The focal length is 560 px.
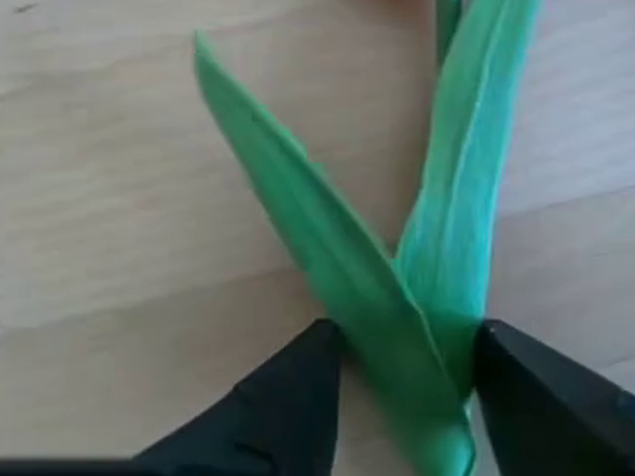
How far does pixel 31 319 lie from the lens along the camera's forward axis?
120 millimetres

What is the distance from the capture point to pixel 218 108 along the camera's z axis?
0.340ft

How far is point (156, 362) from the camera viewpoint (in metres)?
0.117

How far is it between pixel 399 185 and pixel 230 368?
49 millimetres

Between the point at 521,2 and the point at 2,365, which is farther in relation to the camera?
the point at 2,365

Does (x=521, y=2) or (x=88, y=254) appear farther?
(x=88, y=254)

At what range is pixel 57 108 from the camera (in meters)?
0.116

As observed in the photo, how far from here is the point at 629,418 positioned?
0.063m

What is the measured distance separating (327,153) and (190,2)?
0.130 feet

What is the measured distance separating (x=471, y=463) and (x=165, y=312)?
66mm

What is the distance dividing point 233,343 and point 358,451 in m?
0.033

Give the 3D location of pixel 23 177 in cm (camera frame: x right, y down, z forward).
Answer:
(-5.9, -1.2, 11.8)

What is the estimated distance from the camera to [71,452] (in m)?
0.122

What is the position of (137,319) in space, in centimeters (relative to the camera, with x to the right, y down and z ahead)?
(-3.6, 1.6, 11.6)

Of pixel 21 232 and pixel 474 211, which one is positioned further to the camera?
pixel 21 232

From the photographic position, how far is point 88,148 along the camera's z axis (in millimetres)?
116

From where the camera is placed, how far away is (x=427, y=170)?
0.323ft

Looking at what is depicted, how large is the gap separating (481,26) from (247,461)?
0.260 feet

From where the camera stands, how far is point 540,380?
3.05 inches

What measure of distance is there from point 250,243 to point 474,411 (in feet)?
0.178

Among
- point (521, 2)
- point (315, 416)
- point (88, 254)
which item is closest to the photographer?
point (315, 416)

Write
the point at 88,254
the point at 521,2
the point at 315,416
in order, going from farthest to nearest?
the point at 88,254 → the point at 521,2 → the point at 315,416

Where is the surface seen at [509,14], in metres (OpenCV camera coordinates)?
(0.034, -0.039, 0.096)
